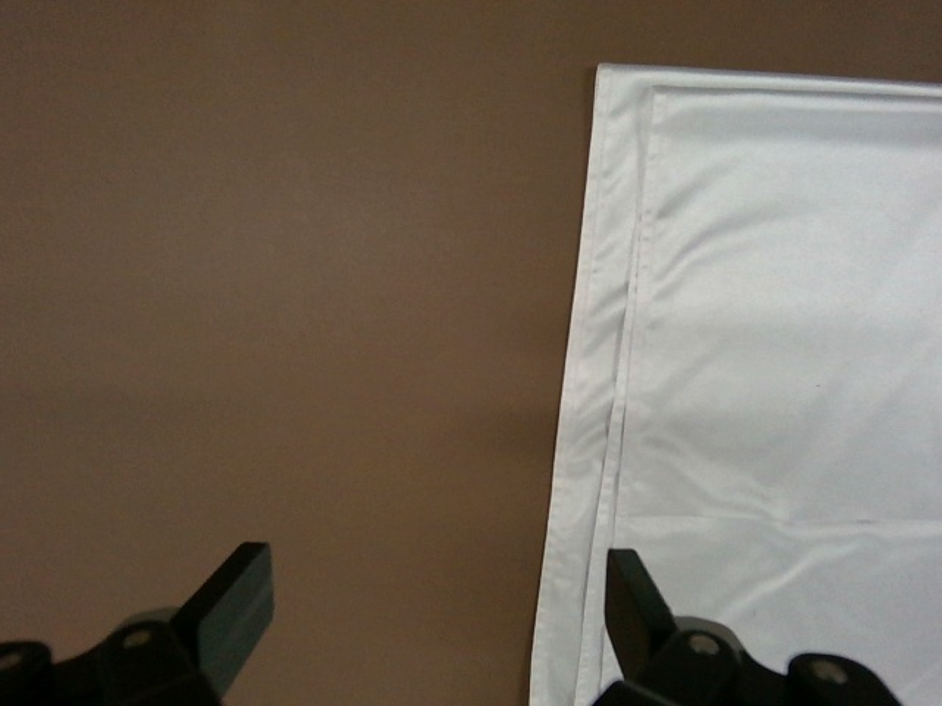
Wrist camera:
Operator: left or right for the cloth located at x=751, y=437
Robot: Right.
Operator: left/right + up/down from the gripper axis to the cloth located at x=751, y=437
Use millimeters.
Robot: 246 mm right, then 33 mm down.
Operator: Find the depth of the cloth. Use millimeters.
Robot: 486 mm.
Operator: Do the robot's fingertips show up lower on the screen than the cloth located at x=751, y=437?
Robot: Yes.
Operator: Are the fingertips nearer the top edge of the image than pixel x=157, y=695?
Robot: Yes.
